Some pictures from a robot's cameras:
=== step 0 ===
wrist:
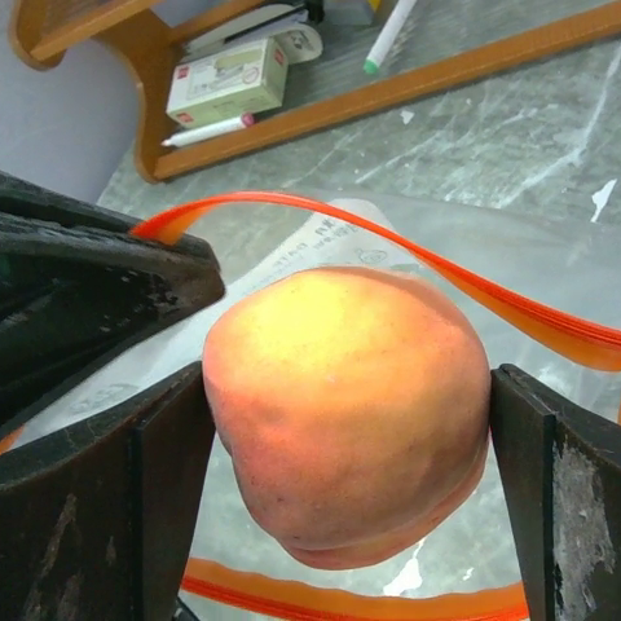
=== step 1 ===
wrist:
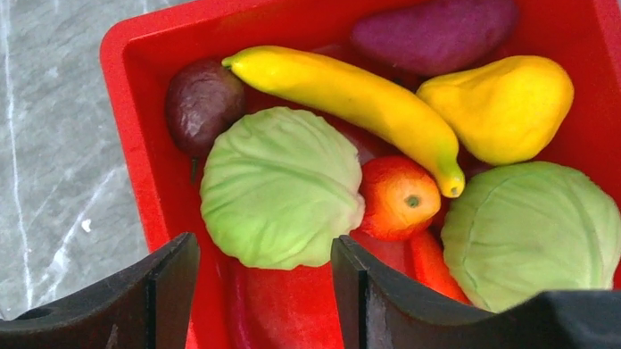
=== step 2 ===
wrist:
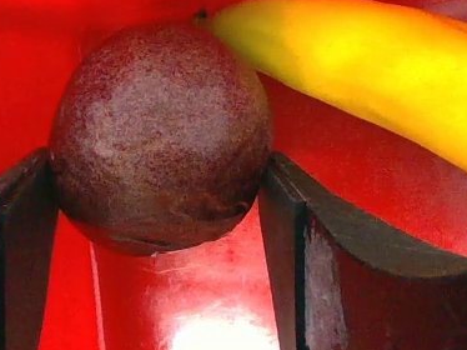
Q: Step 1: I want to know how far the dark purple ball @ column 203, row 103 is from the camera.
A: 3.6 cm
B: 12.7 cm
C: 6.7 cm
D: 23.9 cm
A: D: 23.9 cm
